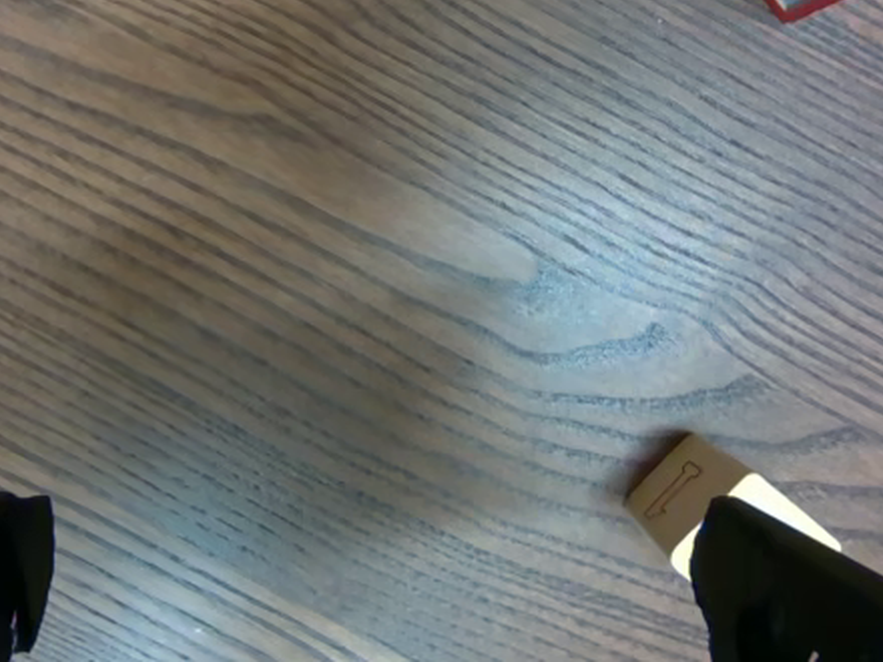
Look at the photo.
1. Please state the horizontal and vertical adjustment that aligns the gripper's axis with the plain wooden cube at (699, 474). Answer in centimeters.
right 9.0 / down 3.9
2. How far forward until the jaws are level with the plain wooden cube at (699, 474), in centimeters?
5.8
